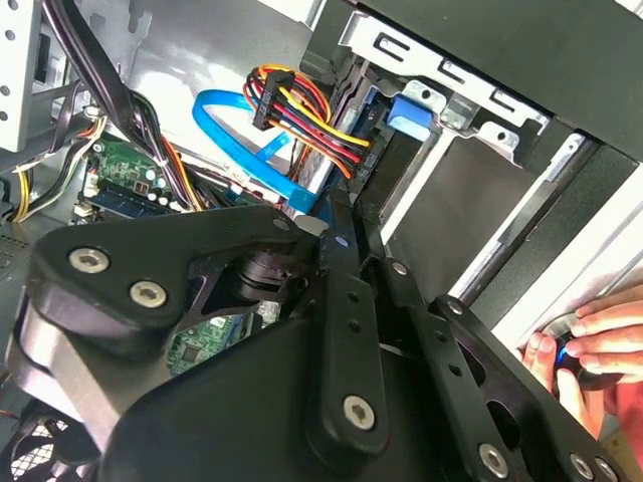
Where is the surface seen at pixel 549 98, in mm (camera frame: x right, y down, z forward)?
(80, -49, 137)

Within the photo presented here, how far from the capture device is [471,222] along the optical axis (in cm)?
22.3

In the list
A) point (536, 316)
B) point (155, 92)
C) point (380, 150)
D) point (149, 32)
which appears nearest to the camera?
point (380, 150)

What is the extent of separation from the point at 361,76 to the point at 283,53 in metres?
0.119

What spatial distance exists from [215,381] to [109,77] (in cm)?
17.2

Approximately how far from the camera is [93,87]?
0.181 meters

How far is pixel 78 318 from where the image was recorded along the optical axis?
0.064 metres

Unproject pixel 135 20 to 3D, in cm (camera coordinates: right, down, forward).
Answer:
(-10.5, -12.5, 22.5)

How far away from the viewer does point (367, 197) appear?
177 mm

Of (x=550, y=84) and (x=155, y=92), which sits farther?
(x=155, y=92)

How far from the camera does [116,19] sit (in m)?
0.224

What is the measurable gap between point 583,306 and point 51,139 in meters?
0.474

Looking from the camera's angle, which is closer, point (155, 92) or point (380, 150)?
point (380, 150)

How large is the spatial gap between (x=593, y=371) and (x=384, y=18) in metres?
0.382

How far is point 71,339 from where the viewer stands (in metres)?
0.064

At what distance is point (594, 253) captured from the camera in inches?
14.67

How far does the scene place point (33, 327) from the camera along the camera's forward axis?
0.067m

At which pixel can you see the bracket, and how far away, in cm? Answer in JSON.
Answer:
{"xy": [407, 112], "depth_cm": 15.5}
